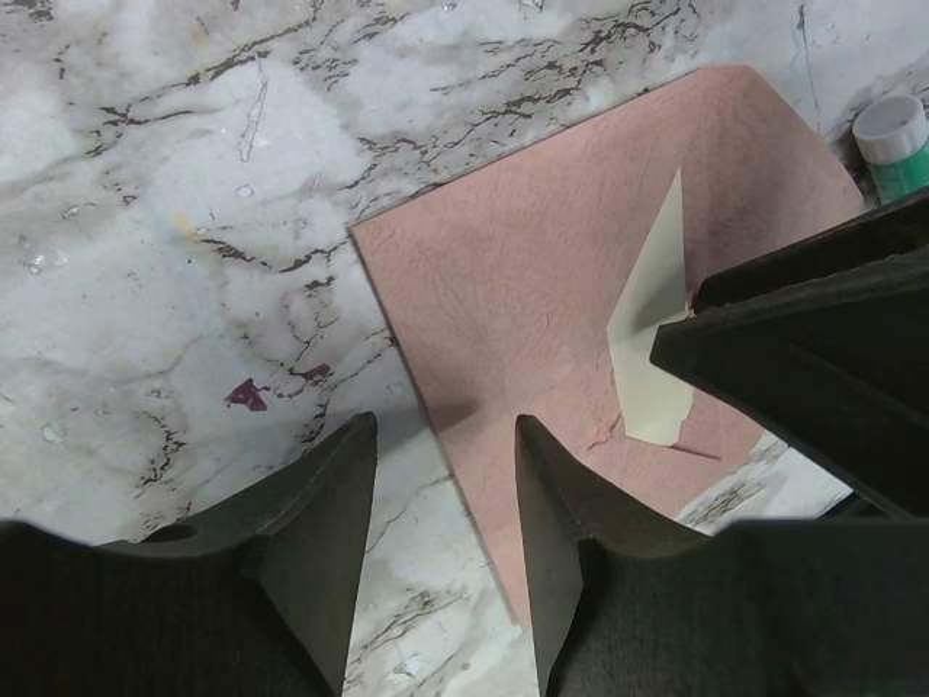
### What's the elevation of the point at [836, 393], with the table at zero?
63 millimeters.

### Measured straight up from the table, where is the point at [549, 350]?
0 millimeters.

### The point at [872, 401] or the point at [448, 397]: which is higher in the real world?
The point at [872, 401].

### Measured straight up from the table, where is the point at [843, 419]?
65 millimeters.

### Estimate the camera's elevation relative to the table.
130 millimeters.

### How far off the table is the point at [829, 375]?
61 millimeters.

